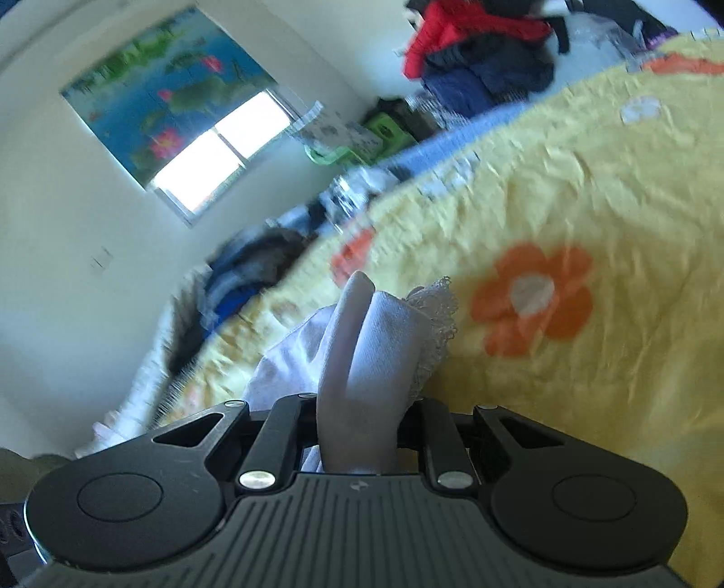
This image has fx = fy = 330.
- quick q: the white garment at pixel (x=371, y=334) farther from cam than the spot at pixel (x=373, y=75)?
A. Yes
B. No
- B. No
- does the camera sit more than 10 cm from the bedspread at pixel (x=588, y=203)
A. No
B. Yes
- B. Yes
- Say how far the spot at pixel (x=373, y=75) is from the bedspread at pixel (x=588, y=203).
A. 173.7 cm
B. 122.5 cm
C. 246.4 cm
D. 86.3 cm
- C. 246.4 cm
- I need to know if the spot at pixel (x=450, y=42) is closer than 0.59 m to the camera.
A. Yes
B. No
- B. No
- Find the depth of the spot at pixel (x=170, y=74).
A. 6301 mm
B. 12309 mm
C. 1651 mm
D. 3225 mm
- C. 1651 mm
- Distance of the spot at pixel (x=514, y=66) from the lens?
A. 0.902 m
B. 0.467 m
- A. 0.902 m
